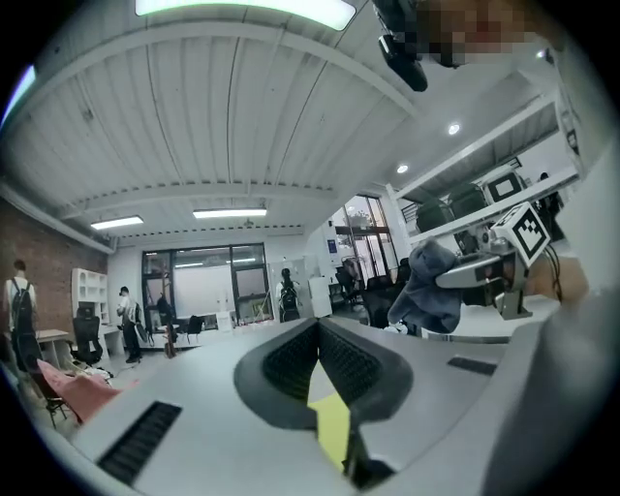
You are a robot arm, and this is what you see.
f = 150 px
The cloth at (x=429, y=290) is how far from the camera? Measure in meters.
0.189 meters.
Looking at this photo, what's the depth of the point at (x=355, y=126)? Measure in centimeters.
146.0 centimeters.
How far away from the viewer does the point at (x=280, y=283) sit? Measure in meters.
2.871 meters.
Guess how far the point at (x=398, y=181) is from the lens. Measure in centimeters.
653.0 centimeters.
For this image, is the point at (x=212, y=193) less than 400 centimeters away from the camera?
Yes.
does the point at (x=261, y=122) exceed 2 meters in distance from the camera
No.
